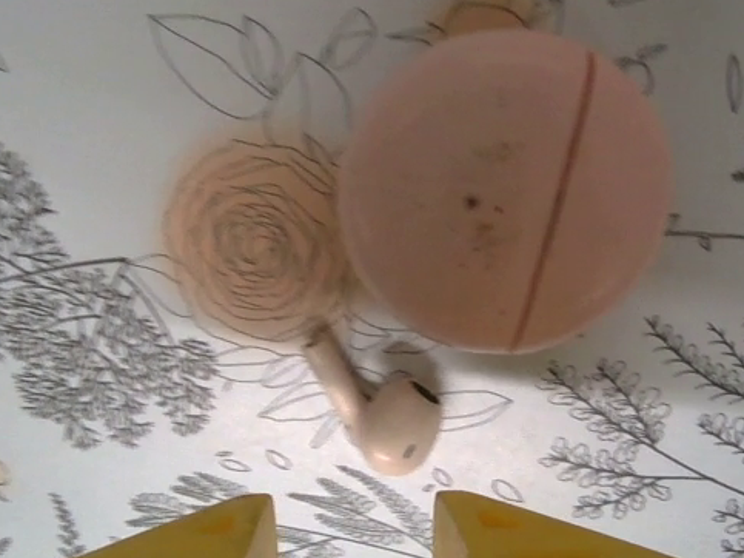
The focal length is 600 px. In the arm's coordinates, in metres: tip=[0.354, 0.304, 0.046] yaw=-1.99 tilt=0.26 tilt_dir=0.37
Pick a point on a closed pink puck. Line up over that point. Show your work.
Closed pink puck: pixel (506, 190)
Where the gripper would land: (377, 443)
Gap right in the picture ≈ 0.021 m
Gap up in the picture ≈ 0.051 m
Picture right, in the arm's axes = (cos(yaw), sin(yaw)) = (cos(-1.99), sin(-1.99)) = (-0.407, -0.913)
Picture up, in the arm's axes = (-sin(yaw), cos(yaw)) = (0.913, -0.407)
Move = gap right · picture right + gap up · picture up = 0.021 · (-0.407, -0.913) + 0.051 · (0.913, -0.407) = (0.038, -0.040) m
Target = tip + move = (0.354, 0.304) + (0.038, -0.040) = (0.392, 0.264) m
Distance to move = √(0.038² + (-0.040)²) = 0.055 m
Lined up before moving (within 0.02 m)? 0.055 ≥ 0.02, so no
